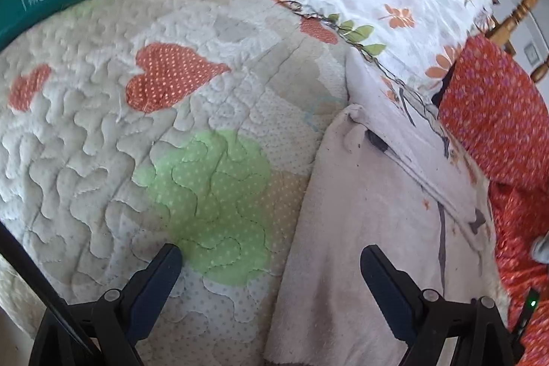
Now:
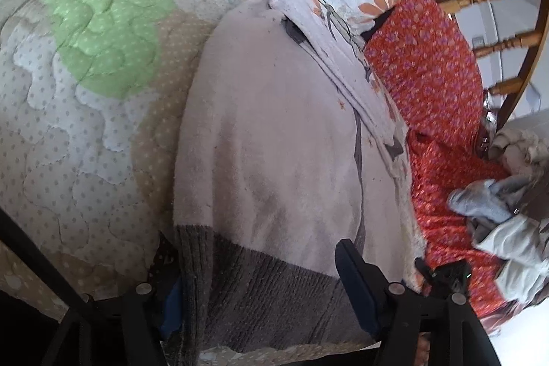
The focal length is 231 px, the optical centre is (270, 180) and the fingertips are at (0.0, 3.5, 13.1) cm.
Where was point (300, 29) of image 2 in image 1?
[383, 140]
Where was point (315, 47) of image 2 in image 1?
[399, 154]
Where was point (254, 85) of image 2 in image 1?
[351, 233]
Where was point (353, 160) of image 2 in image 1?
[437, 262]
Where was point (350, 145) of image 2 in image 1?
[435, 247]
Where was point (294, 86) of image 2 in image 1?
[384, 212]
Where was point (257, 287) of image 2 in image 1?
out of view
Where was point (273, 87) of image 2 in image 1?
[367, 224]
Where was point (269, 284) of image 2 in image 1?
out of view
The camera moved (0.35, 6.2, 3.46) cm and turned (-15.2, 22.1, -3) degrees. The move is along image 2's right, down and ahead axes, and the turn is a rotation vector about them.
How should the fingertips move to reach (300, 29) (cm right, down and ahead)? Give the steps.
Match in image 1: (383, 140)
Lens distortion: too large to triangulate
Depth ≈ 21.7 cm
Right of the camera ≈ 3.3 cm
Down from the camera ≈ -17.1 cm
Offset = (right, down, depth) - fingertips = (3.3, -17.1, 21.7) - (0.0, 3.5, 13.1) = (3.3, -20.6, 8.6) cm
Between the fingers? no
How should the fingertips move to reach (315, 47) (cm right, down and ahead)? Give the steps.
Match in image 1: (399, 154)
Lens distortion: too large to triangulate
Depth ≈ 23.7 cm
Right of the camera ≈ 5.4 cm
Down from the camera ≈ -15.9 cm
Offset = (right, down, depth) - fingertips = (5.4, -15.9, 23.7) - (0.0, 3.5, 13.1) = (5.4, -19.4, 10.6) cm
Between the fingers? no
